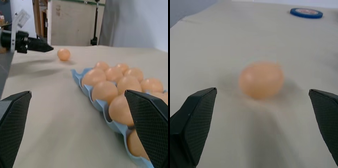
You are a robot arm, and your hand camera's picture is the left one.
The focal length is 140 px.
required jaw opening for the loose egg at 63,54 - 0.042 meters.
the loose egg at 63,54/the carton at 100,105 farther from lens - The loose egg.
